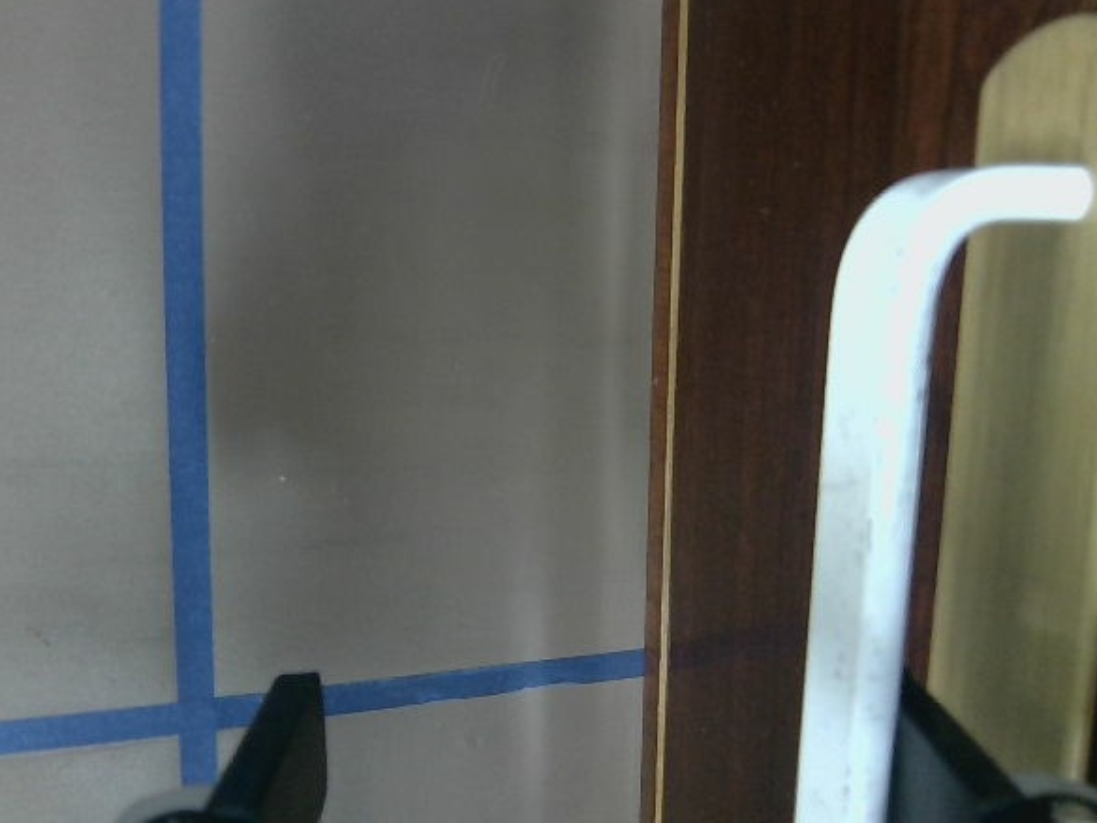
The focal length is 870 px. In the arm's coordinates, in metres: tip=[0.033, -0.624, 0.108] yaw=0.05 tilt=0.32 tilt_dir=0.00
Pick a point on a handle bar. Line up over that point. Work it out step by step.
Handle bar: pixel (866, 521)
Spot straight below the gripper: (443, 522)
Error right in the image ≈ 0.030 m
Error up in the image ≈ 0.040 m
Image right, in the arm's axes = (cos(yaw), sin(yaw)) = (cos(0.05), sin(0.05)) = (0.999, 0.050)
Image up, in the arm's axes = (-sin(yaw), cos(yaw)) = (-0.050, 0.999)
Move = error right * image right + error up * image up = 0.030 * (0.999, 0.050) + 0.040 * (-0.050, 0.999) = (0.028, 0.041) m
New position = tip + move = (0.033, -0.624) + (0.028, 0.041) = (0.061, -0.583) m
Distance to move = sqrt(0.028^2 + 0.041^2) = 0.050 m
Lined up to begin with (within 0.02 m)? 0.050 >= 0.02, so no
